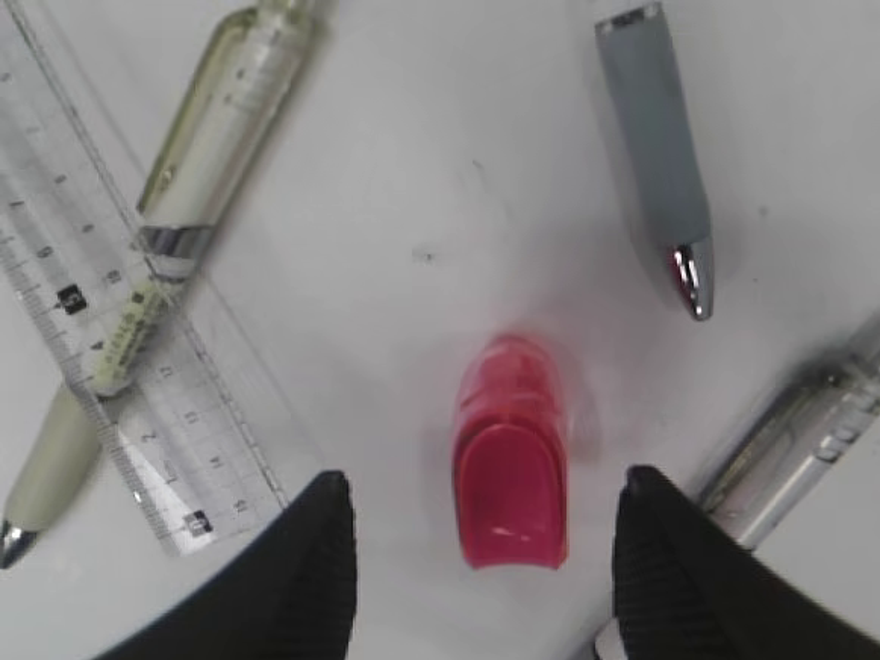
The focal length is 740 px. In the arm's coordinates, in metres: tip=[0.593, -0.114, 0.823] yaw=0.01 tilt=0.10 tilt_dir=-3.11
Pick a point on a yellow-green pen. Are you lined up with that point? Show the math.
Yellow-green pen: pixel (214, 136)
Where the gripper would land: (480, 485)
Offset right in the picture ≈ -0.050 m
Offset up in the picture ≈ 0.051 m
Picture right, in the arm's axes = (cos(yaw), sin(yaw)) = (cos(0.01), sin(0.01)) = (1.000, 0.010)
Picture up, in the arm's axes = (-sin(yaw), cos(yaw)) = (-0.010, 1.000)
Move = offset right × picture right + offset up × picture up = -0.050 × (1.000, 0.010) + 0.051 × (-0.010, 1.000) = (-0.051, 0.050) m
New position = tip + move = (0.593, -0.114) + (-0.051, 0.050) = (0.542, -0.064) m
Distance to move = √((-0.051)² + 0.050²) = 0.071 m
Lined up (within 0.02 m)? 0.071 ≥ 0.02, so no
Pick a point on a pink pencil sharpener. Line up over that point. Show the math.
Pink pencil sharpener: pixel (514, 456)
Where the gripper would land: (480, 485)
Offset right in the picture ≈ 0.005 m
Offset up in the picture ≈ 0.006 m
Picture right, in the arm's axes = (cos(yaw), sin(yaw)) = (cos(0.01), sin(0.01)) = (1.000, 0.010)
Picture up, in the arm's axes = (-sin(yaw), cos(yaw)) = (-0.010, 1.000)
Move = offset right × picture right + offset up × picture up = 0.005 × (1.000, 0.010) + 0.006 × (-0.010, 1.000) = (0.005, 0.006) m
New position = tip + move = (0.593, -0.114) + (0.005, 0.006) = (0.598, -0.108) m
Distance to move = √(0.005² + 0.006²) = 0.008 m
Lined up before the move (within 0.02 m)? 0.008 < 0.02, so yes
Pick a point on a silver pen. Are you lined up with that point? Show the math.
Silver pen: pixel (803, 426)
Where the gripper would land: (480, 485)
Offset right in the picture ≈ 0.060 m
Offset up in the picture ≈ -0.002 m
Picture right, in the arm's axes = (cos(yaw), sin(yaw)) = (cos(0.01), sin(0.01)) = (1.000, 0.010)
Picture up, in the arm's axes = (-sin(yaw), cos(yaw)) = (-0.010, 1.000)
Move = offset right × picture right + offset up × picture up = 0.060 × (1.000, 0.010) + (-0.002) × (-0.010, 1.000) = (0.060, -0.001) m
New position = tip + move = (0.593, -0.114) + (0.060, -0.001) = (0.653, -0.115) m
Distance to move = √(0.060² + (-0.001)²) = 0.060 m
Lined up (within 0.02 m)? 0.060 ≥ 0.02, so no
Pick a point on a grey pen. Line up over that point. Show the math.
Grey pen: pixel (659, 136)
Where the gripper would land: (480, 485)
Offset right in the picture ≈ 0.029 m
Offset up in the picture ≈ 0.052 m
Picture right, in the arm's axes = (cos(yaw), sin(yaw)) = (cos(0.01), sin(0.01)) = (1.000, 0.010)
Picture up, in the arm's axes = (-sin(yaw), cos(yaw)) = (-0.010, 1.000)
Move = offset right × picture right + offset up × picture up = 0.029 × (1.000, 0.010) + 0.052 × (-0.010, 1.000) = (0.028, 0.052) m
New position = tip + move = (0.593, -0.114) + (0.028, 0.052) = (0.621, -0.062) m
Distance to move = √(0.028² + 0.052²) = 0.059 m
Lined up before the move (within 0.02 m)? 0.059 ≥ 0.02, so no
